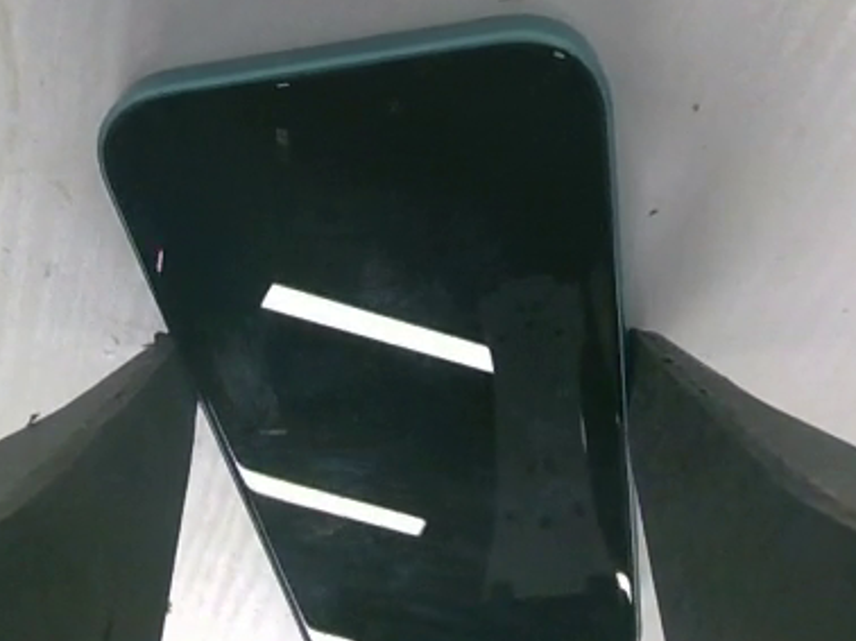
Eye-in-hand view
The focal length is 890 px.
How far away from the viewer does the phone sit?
145 mm
